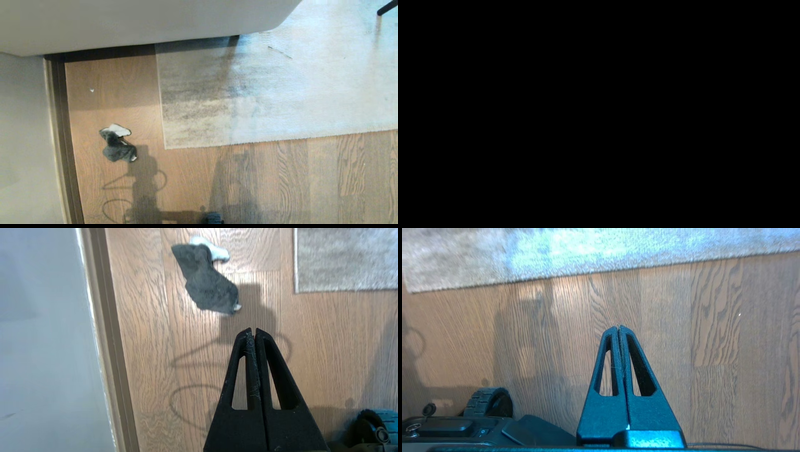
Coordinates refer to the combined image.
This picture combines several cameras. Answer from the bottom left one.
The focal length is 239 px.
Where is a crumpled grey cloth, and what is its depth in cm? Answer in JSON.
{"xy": [207, 286], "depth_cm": 45.0}
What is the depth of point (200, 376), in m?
0.570
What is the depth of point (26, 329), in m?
0.317
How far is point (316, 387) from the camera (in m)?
0.578
